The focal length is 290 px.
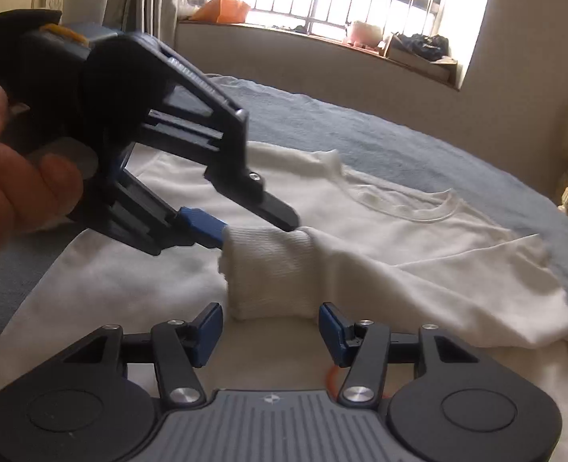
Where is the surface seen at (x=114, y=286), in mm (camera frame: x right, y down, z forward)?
(-115, 37, 180)

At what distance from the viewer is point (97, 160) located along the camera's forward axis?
0.461ft

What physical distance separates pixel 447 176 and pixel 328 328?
466mm

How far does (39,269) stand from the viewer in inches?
6.75

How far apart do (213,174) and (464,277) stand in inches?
9.78

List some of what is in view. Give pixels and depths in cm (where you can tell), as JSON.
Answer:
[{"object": "tube-shaped cuff", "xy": [270, 276], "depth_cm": 17.7}, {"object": "barred window", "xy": [338, 0]}, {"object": "sleeve", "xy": [413, 283], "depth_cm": 19.2}]

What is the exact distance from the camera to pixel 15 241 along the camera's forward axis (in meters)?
0.18

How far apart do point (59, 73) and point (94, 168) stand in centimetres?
5.9

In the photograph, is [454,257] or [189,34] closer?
[454,257]

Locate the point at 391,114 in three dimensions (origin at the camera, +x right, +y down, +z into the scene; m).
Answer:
(0.469, -0.507, 1.184)

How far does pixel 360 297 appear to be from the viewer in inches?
7.07

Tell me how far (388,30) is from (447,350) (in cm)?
193.0

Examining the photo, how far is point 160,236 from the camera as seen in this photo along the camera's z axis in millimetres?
183

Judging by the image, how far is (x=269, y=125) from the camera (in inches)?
18.43

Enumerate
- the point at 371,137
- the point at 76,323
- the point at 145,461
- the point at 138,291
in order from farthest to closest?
the point at 371,137
the point at 138,291
the point at 76,323
the point at 145,461

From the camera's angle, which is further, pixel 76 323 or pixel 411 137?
pixel 411 137

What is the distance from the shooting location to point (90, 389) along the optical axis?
0.05 meters

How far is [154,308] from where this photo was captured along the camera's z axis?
6.90 inches
